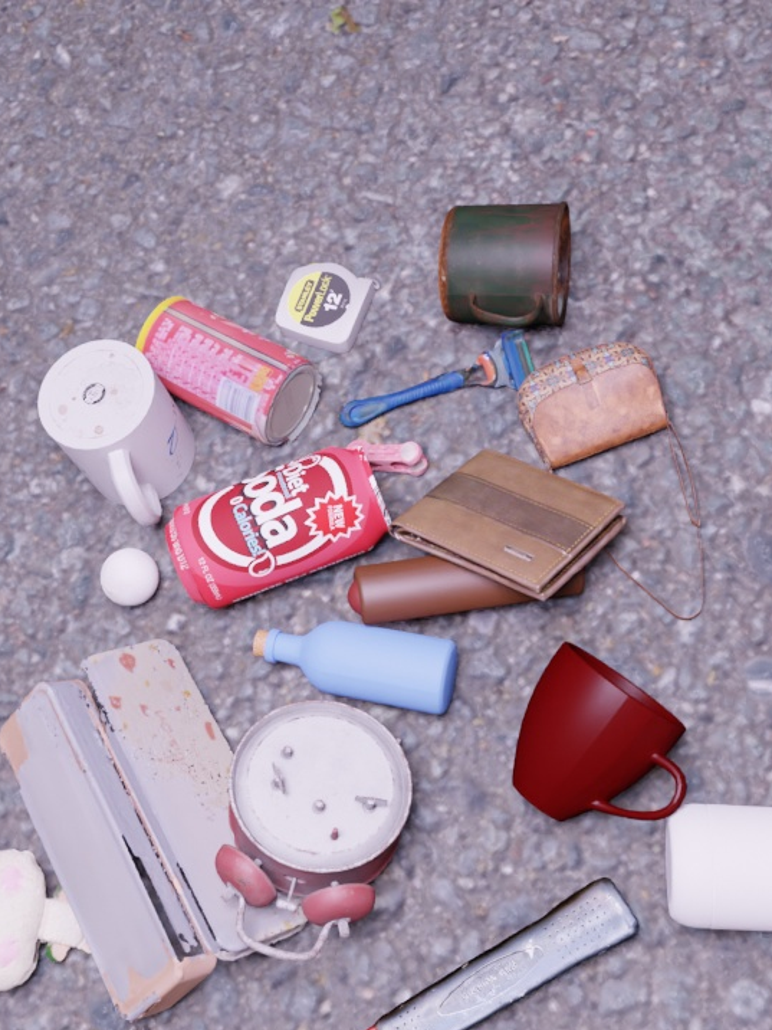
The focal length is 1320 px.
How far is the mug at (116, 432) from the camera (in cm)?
92.4
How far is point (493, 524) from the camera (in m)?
0.832
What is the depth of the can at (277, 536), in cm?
88.6
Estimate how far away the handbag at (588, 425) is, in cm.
86.4
